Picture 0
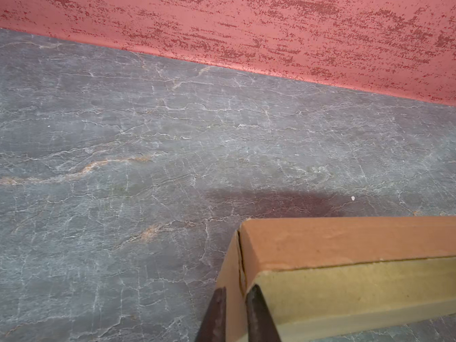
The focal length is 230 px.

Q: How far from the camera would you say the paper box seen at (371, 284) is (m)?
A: Approx. 0.096 m.
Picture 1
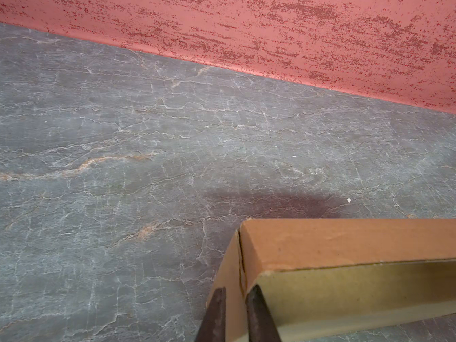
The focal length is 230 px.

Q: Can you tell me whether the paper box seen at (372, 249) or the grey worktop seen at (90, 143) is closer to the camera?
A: The paper box.
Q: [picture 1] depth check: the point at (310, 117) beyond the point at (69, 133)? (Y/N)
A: Y.
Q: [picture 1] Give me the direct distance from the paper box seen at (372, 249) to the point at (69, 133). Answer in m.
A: Approx. 0.350 m.
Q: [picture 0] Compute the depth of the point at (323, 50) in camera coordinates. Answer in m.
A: Approx. 0.473 m.
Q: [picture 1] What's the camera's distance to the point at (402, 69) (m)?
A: Approx. 0.499 m.
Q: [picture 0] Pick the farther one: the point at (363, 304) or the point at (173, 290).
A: The point at (173, 290).
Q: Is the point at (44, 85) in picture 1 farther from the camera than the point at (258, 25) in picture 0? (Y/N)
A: N.
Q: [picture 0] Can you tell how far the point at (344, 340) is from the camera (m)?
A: Approx. 0.215 m.
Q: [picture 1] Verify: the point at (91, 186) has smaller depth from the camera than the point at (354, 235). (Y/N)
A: N.
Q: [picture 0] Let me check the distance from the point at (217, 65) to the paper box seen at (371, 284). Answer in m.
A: Approx. 0.476 m.
